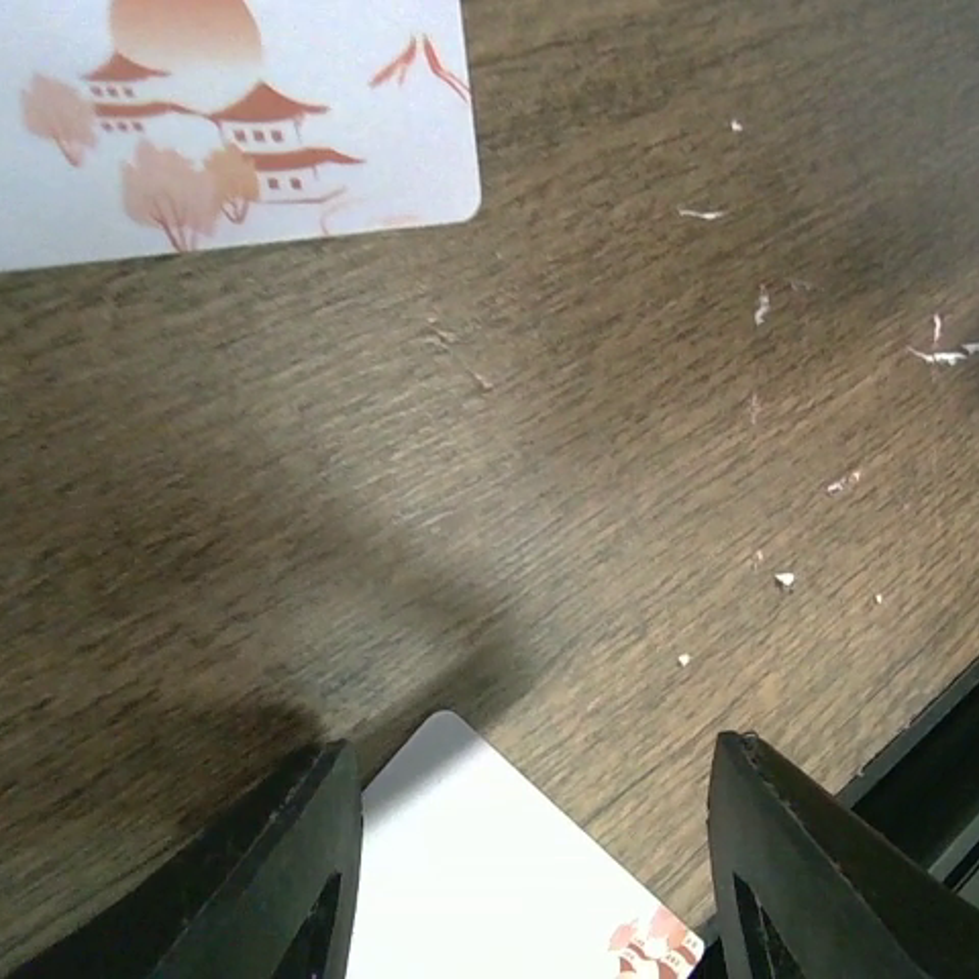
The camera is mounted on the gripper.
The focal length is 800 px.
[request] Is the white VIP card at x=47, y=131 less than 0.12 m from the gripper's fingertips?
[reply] yes
